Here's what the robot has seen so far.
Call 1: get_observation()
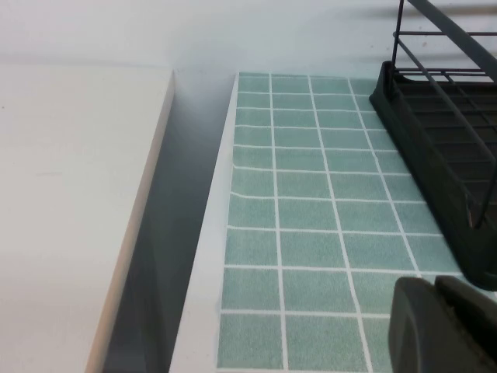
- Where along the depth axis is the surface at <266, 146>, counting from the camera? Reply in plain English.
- The camera is 50.1 centimetres from the surface at <266, 146>.
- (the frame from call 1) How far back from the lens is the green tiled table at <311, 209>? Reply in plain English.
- That's 41.4 centimetres.
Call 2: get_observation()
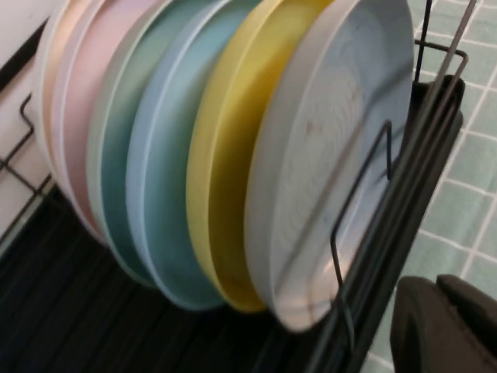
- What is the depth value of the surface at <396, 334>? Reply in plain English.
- Approximately 11.4 centimetres.
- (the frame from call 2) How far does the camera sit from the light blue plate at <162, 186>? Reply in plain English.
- I'd estimate 23.8 centimetres.
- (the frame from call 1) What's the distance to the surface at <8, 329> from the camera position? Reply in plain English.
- It's 31.7 centimetres away.
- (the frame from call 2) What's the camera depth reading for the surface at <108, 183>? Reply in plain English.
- I'd estimate 24.4 centimetres.
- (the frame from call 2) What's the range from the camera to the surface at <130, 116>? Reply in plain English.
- That's 24.0 centimetres.
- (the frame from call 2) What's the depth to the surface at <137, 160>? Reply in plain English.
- I'd say 22.8 centimetres.
